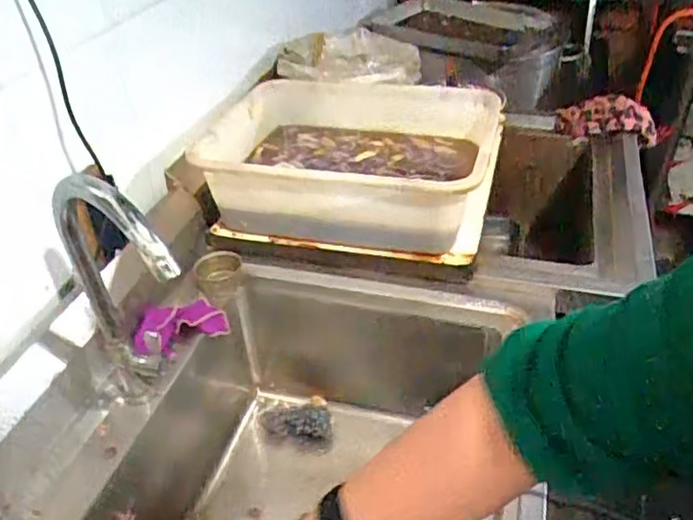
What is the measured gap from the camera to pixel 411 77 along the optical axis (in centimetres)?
118.2

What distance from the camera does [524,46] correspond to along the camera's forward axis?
1.704 metres

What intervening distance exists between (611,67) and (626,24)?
0.608ft

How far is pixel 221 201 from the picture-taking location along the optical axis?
96.1 centimetres

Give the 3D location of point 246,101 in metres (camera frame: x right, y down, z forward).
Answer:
(-0.166, -0.263, 1.031)

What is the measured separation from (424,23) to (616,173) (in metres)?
0.698

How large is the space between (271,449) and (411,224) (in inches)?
17.38

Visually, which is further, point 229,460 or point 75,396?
point 229,460

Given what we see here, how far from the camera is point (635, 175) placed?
4.000ft

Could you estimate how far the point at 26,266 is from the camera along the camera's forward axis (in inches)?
28.34

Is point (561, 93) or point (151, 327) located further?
point (561, 93)

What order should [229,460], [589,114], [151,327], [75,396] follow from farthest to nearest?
1. [589,114]
2. [229,460]
3. [151,327]
4. [75,396]

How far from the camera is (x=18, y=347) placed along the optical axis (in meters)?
0.721

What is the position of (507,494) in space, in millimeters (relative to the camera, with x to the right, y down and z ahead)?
(110, 159, 422)

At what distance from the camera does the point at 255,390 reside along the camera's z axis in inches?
43.20

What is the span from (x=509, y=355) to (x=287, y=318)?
61.7cm

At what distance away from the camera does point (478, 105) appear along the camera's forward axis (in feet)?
3.328

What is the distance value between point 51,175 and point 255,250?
0.328m

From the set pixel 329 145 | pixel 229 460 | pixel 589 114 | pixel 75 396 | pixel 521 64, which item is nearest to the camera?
pixel 75 396

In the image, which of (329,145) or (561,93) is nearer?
(329,145)

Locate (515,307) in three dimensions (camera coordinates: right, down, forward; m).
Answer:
(0.243, 0.067, 0.888)

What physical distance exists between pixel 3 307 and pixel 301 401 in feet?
1.663

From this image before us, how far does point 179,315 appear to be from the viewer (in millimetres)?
869
